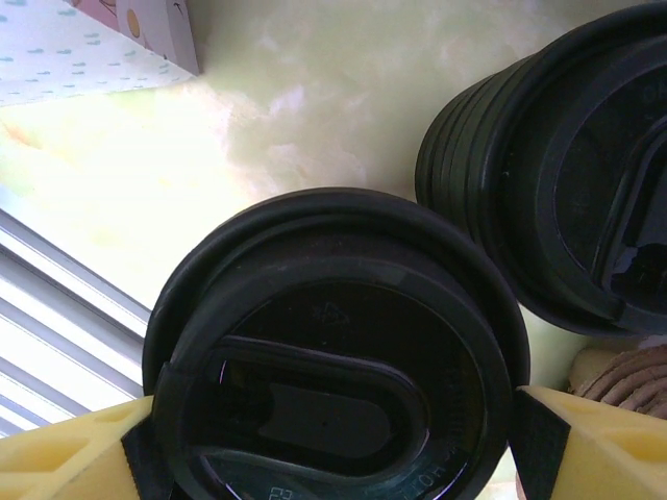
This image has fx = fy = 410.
What left-right and up-down translation of the end effector aligns it with the coffee located at (334, 355), leaving depth alone? Roughly is fine.
2 mm to the left; 20 mm up
